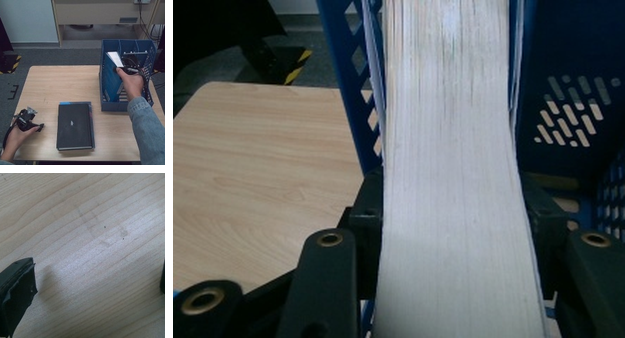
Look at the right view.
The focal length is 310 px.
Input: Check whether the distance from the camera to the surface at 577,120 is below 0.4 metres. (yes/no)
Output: yes
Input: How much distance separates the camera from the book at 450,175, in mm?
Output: Depth: 81 millimetres.
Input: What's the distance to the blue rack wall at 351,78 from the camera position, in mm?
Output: 159 millimetres, roughly.
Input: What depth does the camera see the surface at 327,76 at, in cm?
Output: The surface at 327,76 sits about 145.6 centimetres away.
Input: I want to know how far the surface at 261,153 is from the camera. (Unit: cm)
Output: I'd say 44.6 centimetres.
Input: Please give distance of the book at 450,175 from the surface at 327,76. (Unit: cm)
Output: Close to 148.2 centimetres.
